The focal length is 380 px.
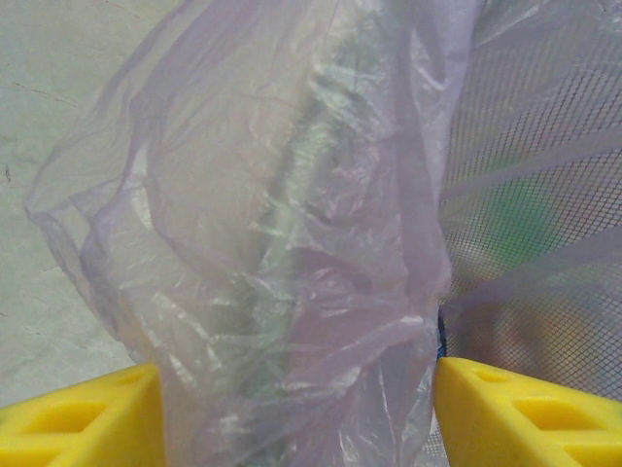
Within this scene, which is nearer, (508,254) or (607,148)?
(607,148)

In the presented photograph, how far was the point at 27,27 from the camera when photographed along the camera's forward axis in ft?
1.08

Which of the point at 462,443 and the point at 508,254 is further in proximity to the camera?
the point at 508,254

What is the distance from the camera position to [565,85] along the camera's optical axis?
16.7cm

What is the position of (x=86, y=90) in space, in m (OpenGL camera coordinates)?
(-0.193, 0.127, -0.333)

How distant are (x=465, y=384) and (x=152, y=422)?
0.207ft

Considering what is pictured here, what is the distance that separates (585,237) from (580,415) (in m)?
0.21

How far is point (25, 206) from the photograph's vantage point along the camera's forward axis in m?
0.29

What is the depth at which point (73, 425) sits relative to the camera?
2.80 inches

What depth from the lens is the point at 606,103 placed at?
0.17 meters

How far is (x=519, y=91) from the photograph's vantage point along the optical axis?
17.4 cm

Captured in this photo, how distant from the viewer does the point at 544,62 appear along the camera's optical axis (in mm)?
155

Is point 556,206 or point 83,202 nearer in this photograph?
point 556,206

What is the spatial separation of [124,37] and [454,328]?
0.42m

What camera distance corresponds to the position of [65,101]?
0.33 metres

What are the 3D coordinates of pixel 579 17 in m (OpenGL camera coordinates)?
(0.099, 0.078, -0.136)

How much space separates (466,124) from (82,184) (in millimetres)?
285
